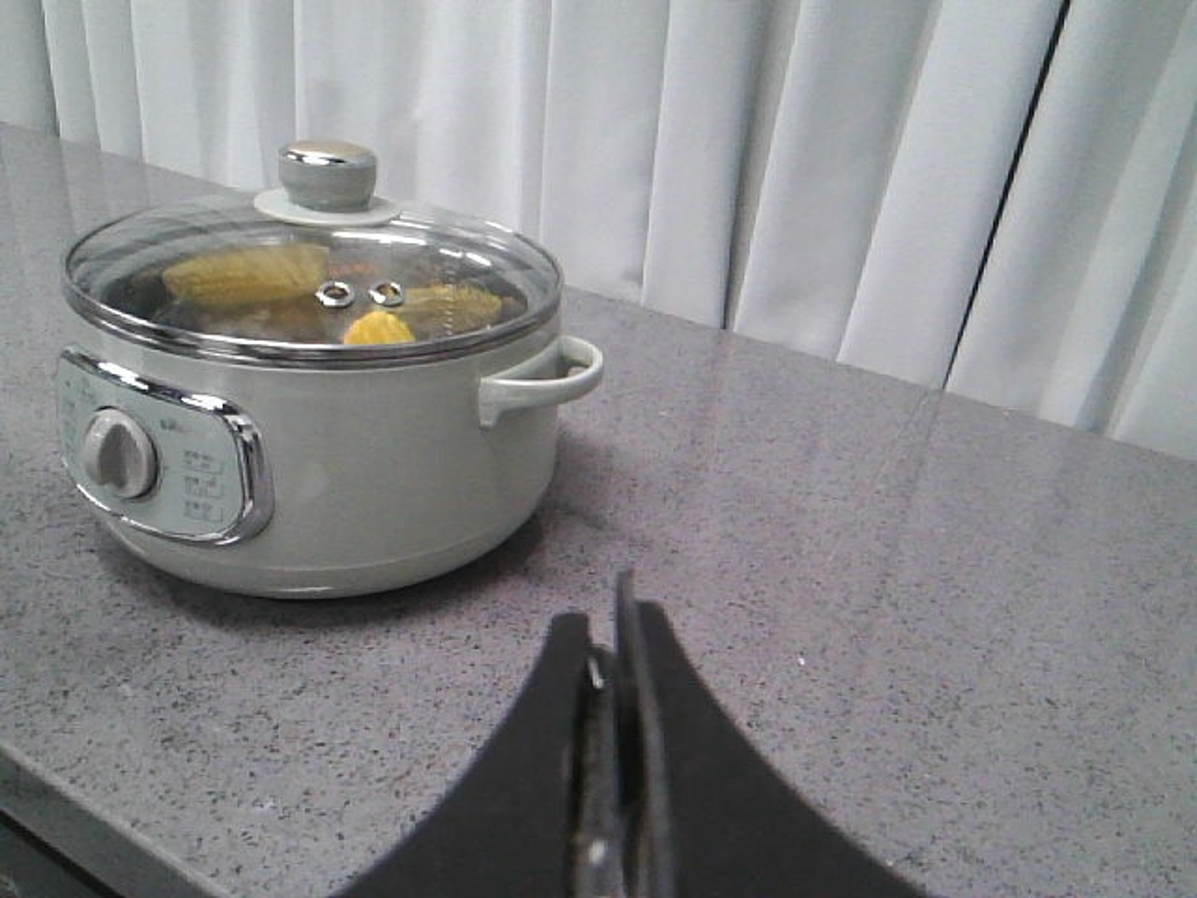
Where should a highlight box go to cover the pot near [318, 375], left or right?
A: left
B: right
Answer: A
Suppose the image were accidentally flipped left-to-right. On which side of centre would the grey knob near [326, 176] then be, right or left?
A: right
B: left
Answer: A
